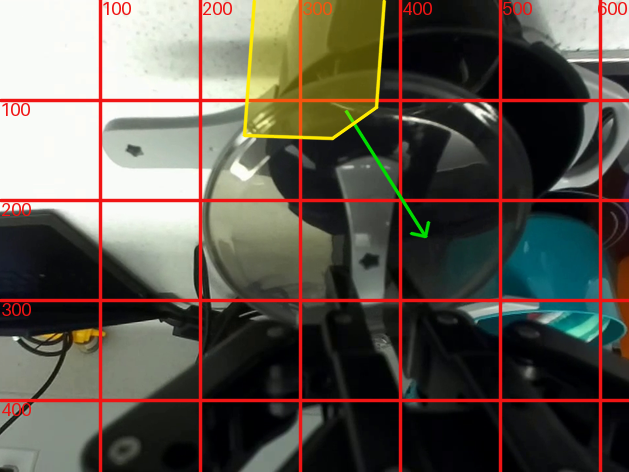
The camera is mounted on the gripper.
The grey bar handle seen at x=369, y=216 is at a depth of 164 mm.
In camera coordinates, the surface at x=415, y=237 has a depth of 183 mm.
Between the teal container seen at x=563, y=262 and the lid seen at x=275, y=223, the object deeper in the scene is the teal container.
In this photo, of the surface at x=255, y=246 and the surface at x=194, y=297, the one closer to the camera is the surface at x=255, y=246.
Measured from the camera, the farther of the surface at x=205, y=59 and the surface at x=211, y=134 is the surface at x=205, y=59.
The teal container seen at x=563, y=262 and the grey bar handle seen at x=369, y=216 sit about 219 mm from each other.
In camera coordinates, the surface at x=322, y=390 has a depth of 124 mm.
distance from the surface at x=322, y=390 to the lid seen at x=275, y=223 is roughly 72 mm
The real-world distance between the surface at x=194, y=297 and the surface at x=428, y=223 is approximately 452 mm.
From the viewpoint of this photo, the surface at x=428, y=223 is 180 mm away.
